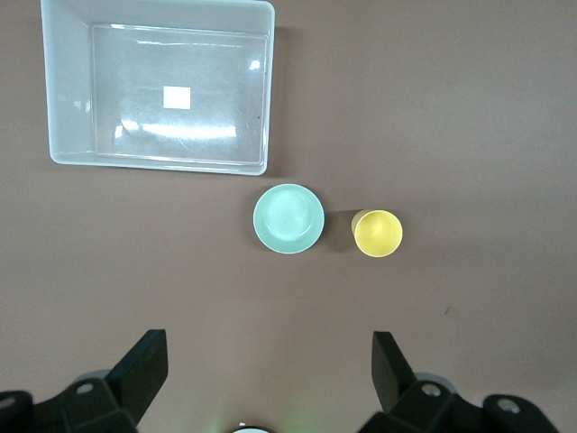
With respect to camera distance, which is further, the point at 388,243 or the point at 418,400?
the point at 388,243

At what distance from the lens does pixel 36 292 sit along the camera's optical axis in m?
0.65

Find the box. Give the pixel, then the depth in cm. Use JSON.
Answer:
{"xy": [68, 108], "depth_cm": 54.4}

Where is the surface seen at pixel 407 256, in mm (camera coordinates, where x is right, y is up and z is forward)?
(216, -68, 651)

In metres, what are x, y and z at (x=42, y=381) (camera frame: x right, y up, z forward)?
(-0.486, -0.314, 0.678)

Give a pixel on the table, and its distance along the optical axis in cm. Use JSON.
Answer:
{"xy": [271, 350], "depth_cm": 67.8}

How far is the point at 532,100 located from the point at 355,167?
0.33 metres

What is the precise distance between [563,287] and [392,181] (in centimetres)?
39.9

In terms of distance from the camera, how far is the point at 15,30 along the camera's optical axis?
57.0cm

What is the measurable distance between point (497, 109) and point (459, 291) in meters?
0.34

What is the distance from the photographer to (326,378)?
69.1cm

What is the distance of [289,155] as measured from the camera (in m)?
0.61

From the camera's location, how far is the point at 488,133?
616 millimetres

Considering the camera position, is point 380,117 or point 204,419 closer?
point 380,117

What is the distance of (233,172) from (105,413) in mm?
479

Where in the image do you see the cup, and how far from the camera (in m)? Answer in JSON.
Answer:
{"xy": [378, 233], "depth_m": 0.607}

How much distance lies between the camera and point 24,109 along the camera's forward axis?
59.1cm

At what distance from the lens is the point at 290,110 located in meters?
0.60

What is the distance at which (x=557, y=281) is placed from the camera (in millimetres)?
667

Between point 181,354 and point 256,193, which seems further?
point 181,354

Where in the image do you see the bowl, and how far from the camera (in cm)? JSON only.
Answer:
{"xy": [288, 219], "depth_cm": 63.4}
